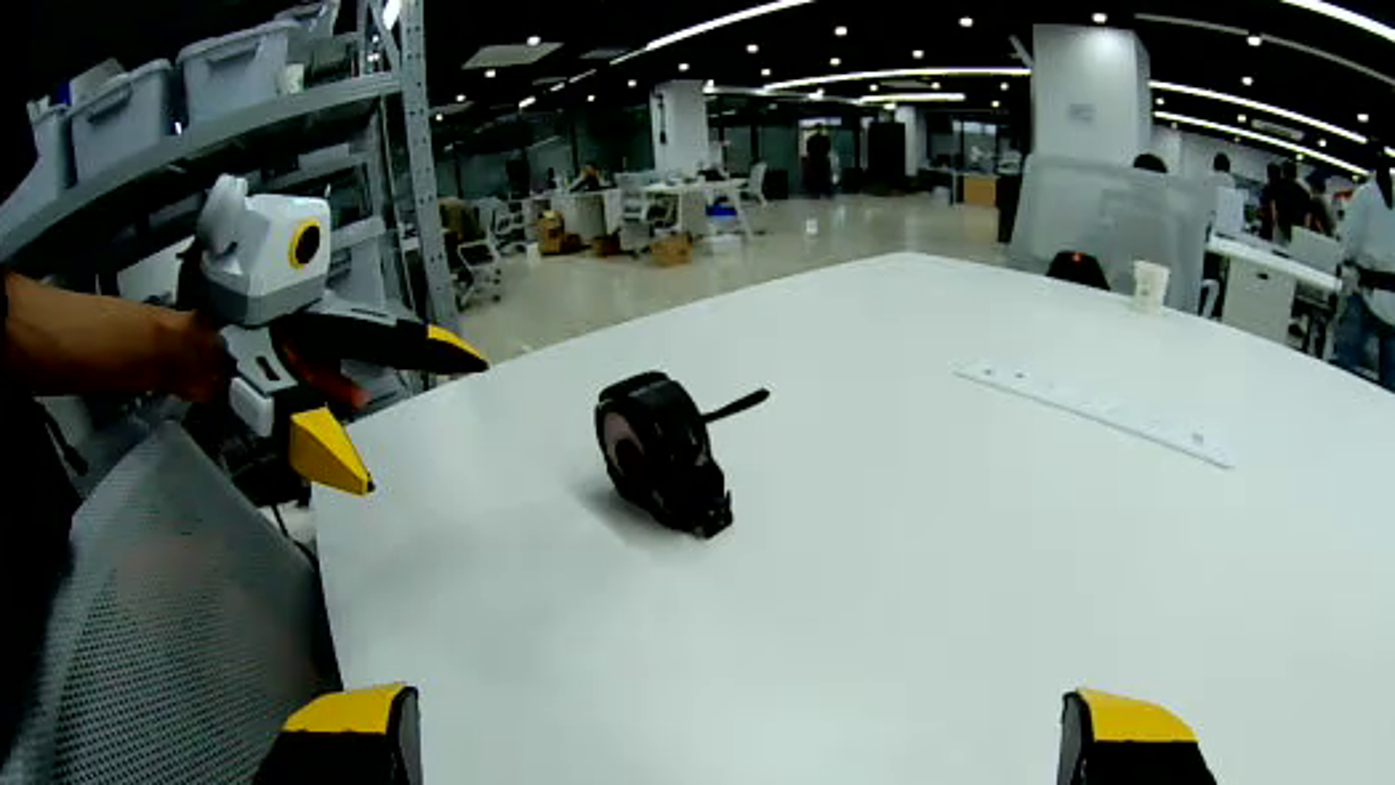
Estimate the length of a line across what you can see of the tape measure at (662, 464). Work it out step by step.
Physical span ≈ 8.5 cm
Edges: (648, 513), (685, 388)
Apparent span = √((685 − 648)² + (513 − 388)²) = 130 px
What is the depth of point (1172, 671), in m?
0.20
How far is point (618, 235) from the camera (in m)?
5.01
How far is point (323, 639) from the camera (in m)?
0.28
